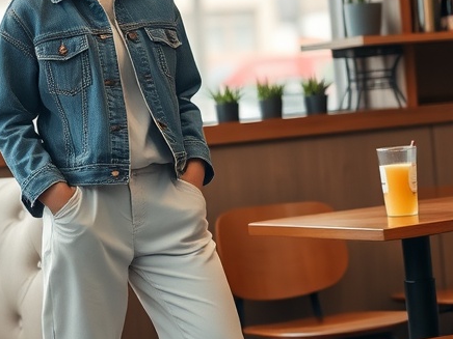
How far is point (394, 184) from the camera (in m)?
2.746
